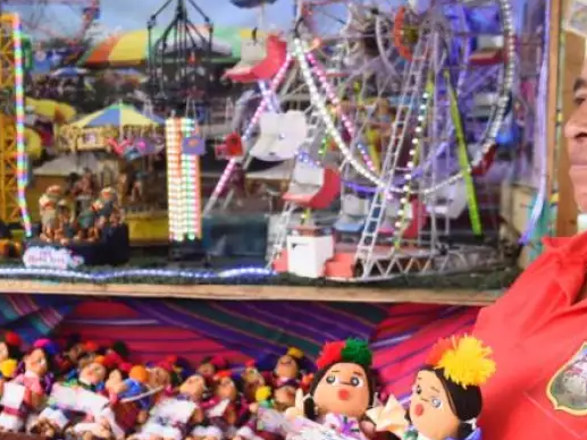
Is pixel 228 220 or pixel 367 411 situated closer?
pixel 367 411

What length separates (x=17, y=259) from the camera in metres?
3.52

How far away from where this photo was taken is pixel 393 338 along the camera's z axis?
3.07 metres

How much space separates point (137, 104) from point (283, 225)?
3.41 ft

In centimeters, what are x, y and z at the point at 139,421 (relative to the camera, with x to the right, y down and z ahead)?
(-51, 66, 303)

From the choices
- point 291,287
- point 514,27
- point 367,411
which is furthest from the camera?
point 514,27

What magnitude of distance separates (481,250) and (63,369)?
152cm

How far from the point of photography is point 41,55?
157 inches

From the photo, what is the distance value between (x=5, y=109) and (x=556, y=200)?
2.28 metres

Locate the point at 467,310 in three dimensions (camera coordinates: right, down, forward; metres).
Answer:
(0.55, 0.29, 2.97)

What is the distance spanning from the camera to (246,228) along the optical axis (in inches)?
147

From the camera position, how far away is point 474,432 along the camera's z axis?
1298 mm

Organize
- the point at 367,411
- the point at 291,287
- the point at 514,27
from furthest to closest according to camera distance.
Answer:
the point at 514,27
the point at 291,287
the point at 367,411

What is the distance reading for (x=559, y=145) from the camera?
9.98ft

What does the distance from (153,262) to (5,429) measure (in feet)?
2.60

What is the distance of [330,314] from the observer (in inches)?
124

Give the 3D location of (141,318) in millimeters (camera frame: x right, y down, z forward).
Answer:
(-540, 348, 3260)

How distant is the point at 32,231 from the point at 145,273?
2.15ft

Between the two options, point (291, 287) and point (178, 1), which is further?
point (178, 1)

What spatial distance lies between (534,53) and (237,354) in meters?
1.44

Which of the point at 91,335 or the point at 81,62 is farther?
the point at 81,62

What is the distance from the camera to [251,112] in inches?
149

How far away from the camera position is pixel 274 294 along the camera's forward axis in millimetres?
2929
